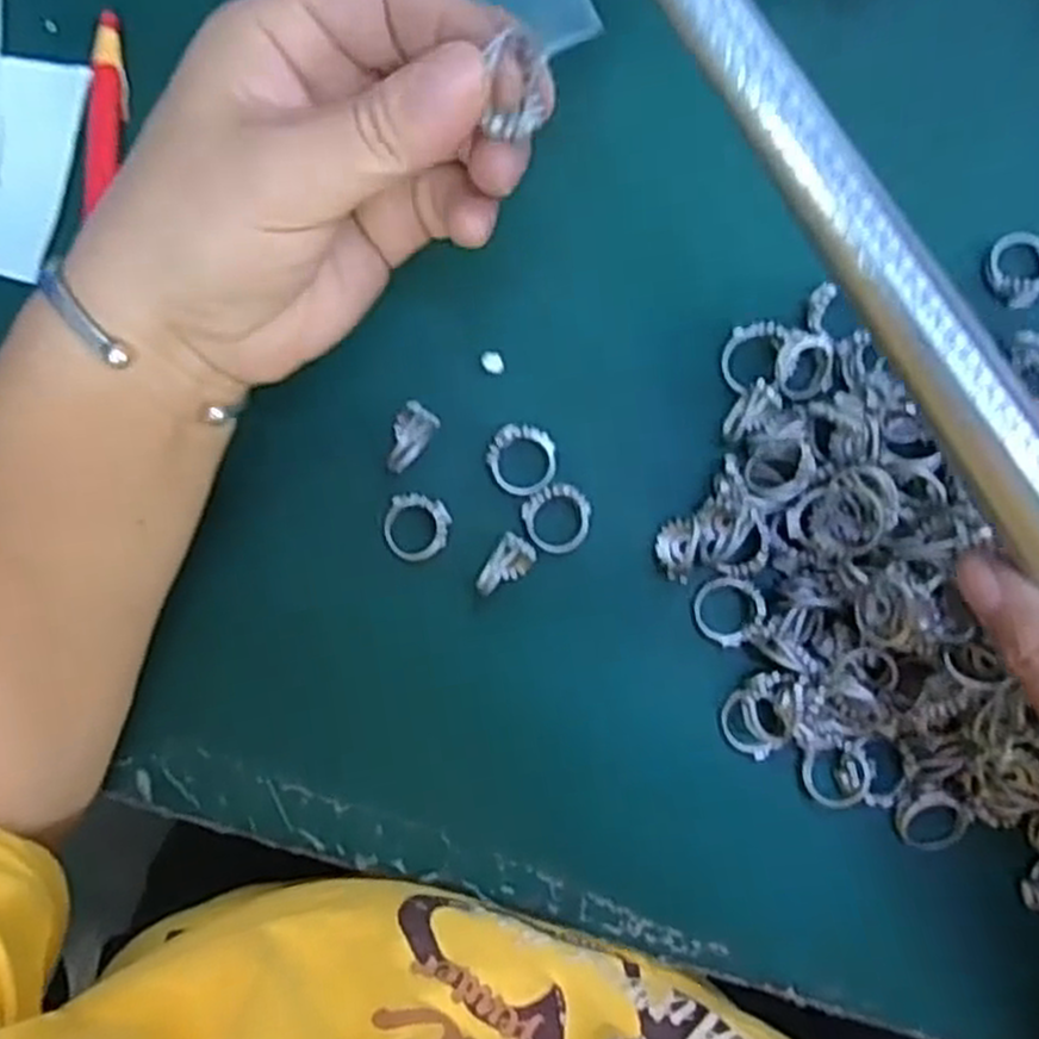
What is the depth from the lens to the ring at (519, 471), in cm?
30.2
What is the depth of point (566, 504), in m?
0.300
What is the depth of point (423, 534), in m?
0.300
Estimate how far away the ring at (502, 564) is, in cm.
30.5
